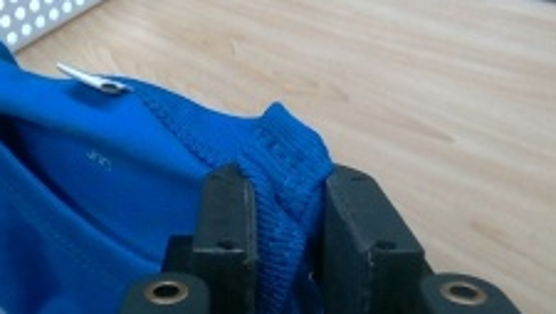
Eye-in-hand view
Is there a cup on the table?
No, there isn't one.
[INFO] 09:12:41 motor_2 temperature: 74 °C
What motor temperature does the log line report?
The log line reports a motor temperature of 74 °C.
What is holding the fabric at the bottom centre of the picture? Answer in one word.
Gripper
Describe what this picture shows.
A black gripper is pinching the ribbed edge of a blue garment above a light wood-grain surface.
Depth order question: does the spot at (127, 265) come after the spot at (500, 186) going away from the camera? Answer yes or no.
No
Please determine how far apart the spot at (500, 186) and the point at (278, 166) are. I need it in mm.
236 mm
